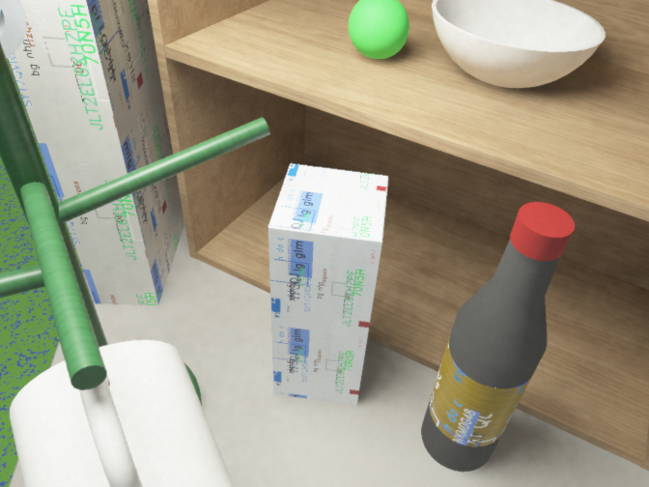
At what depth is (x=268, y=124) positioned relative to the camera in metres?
0.602

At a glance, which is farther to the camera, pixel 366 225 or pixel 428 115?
pixel 428 115

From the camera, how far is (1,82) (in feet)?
0.809

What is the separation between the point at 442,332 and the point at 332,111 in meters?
0.243

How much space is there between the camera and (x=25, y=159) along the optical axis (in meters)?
0.272

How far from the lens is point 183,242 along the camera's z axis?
59.7 cm

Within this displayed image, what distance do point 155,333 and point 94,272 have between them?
7.7 centimetres

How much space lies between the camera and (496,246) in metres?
0.601

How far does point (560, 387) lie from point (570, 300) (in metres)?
0.114

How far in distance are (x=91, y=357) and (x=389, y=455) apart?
294 mm

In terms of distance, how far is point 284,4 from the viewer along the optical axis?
1.687 ft

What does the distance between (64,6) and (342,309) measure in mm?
260

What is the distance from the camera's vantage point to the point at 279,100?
60.2cm

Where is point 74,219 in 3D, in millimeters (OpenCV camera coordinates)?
(-204, -19, 458)

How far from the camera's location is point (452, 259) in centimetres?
58.2

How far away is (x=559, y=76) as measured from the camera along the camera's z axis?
384 mm

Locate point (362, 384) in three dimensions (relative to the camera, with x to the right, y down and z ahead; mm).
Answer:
(34, 123, 471)

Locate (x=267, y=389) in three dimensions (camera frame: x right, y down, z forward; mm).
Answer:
(-48, 125, 463)

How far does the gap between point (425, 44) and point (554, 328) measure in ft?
0.970
